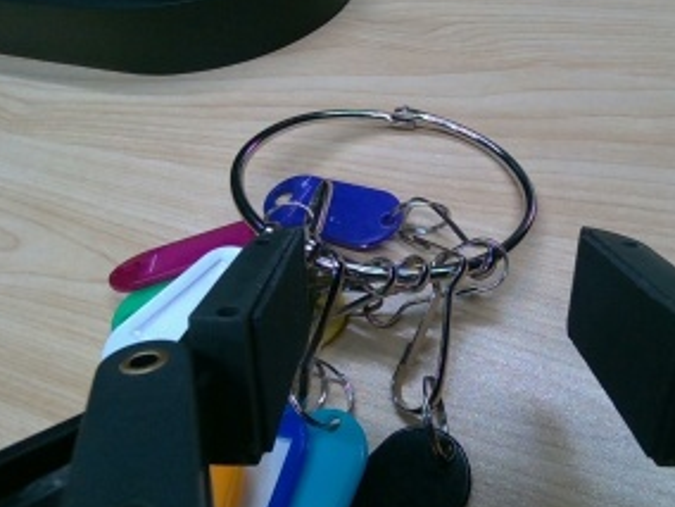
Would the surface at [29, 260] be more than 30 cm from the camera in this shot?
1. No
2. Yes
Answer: 1
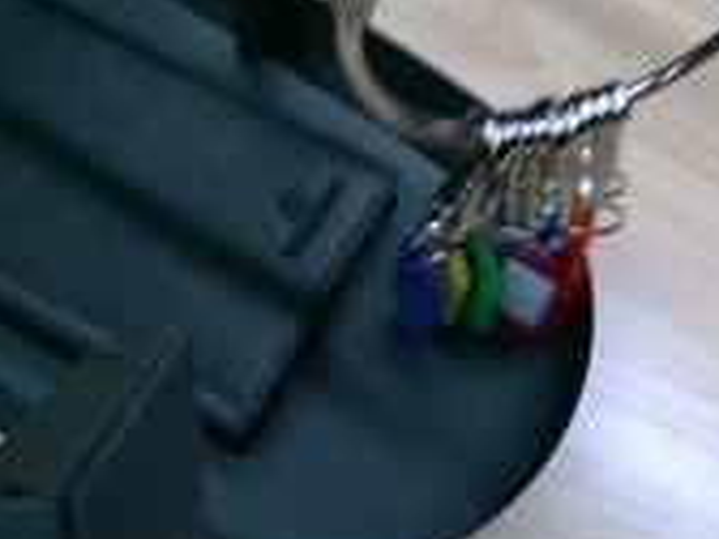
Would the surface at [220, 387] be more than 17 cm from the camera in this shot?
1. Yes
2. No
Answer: 1
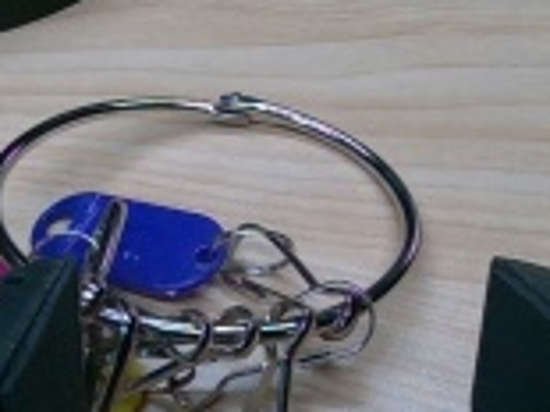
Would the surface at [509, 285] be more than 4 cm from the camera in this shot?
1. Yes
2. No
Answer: 1
